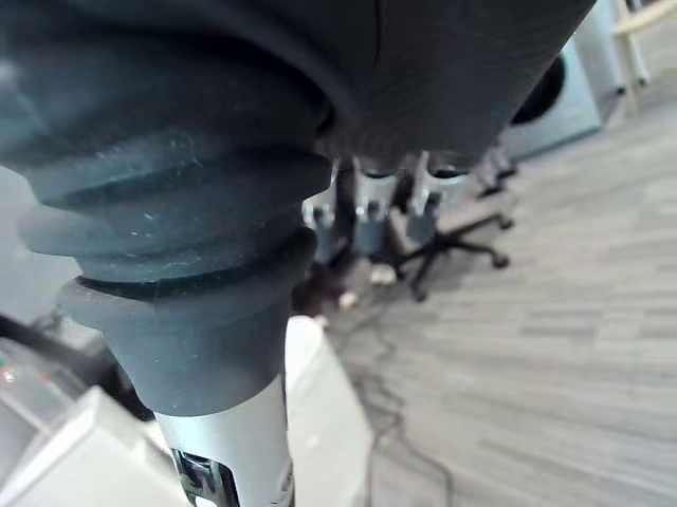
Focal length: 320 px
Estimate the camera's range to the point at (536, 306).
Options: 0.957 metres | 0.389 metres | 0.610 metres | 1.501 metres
0.957 metres
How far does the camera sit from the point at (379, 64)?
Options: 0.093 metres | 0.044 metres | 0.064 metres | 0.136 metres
0.064 metres
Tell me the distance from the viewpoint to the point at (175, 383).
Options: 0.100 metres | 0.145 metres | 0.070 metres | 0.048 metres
0.070 metres
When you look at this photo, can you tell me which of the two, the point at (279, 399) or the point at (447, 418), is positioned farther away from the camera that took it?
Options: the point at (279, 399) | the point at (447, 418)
the point at (447, 418)
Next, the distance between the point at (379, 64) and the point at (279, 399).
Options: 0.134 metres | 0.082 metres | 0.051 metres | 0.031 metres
0.082 metres
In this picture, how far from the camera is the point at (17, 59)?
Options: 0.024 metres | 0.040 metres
0.040 metres
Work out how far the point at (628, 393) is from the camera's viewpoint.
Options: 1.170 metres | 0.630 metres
0.630 metres
